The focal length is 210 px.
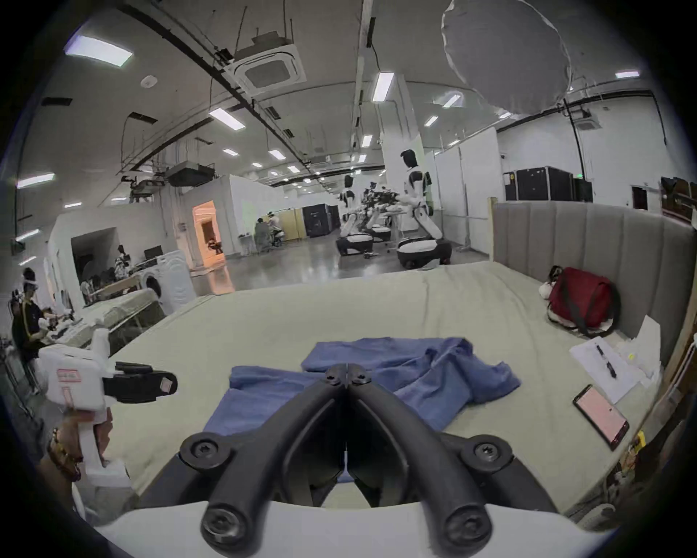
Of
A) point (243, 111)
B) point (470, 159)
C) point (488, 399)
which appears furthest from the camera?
point (243, 111)

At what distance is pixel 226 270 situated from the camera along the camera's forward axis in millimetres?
4981

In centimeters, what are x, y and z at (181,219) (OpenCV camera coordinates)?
(-627.3, -222.3, 584.2)

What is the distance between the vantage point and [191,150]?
541.4cm

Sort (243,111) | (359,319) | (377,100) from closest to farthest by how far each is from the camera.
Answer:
(359,319) → (377,100) → (243,111)

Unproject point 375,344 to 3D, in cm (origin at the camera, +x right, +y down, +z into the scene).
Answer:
(7.0, 16.7, 50.5)

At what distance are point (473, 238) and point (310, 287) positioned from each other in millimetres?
2909

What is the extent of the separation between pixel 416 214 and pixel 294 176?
725.9 centimetres

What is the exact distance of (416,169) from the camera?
218.0cm

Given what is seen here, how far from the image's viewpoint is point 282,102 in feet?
16.345

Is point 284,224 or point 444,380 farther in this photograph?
point 284,224

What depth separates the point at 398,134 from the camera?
491.7 centimetres

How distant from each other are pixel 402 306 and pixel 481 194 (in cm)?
271.8

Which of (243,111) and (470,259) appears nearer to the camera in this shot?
(470,259)

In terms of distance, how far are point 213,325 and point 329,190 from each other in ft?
27.166

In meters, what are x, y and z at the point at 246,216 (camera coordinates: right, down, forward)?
(-3.793, -2.320, 6.811)

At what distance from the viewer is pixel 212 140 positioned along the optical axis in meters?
5.944

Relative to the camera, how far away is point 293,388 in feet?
1.266

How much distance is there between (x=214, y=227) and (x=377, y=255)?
6.358 m

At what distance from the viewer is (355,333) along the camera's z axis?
587mm

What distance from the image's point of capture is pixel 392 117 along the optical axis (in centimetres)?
474.9

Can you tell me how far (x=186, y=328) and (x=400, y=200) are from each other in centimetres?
230.9

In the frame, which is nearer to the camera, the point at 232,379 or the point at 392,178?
the point at 232,379
